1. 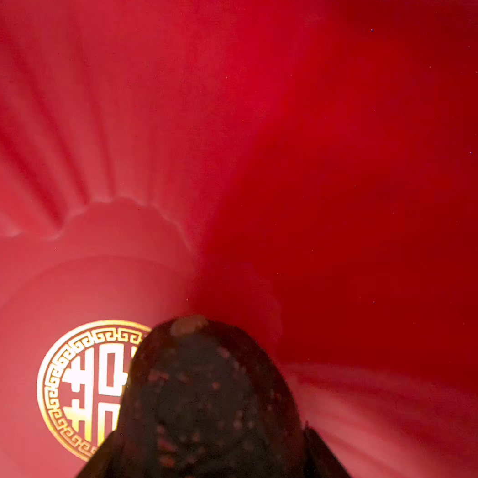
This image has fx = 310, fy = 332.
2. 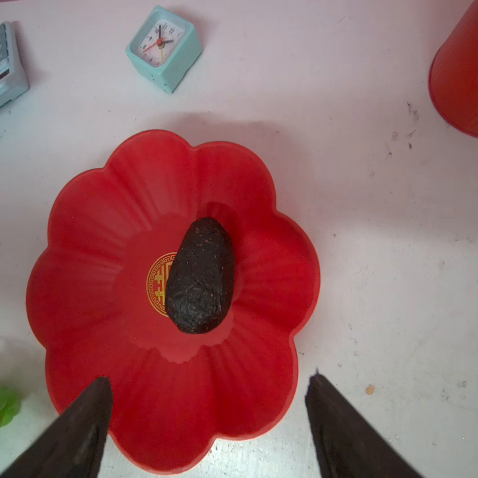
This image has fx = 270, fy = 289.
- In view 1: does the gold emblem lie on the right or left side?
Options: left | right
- left
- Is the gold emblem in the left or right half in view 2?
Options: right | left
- left
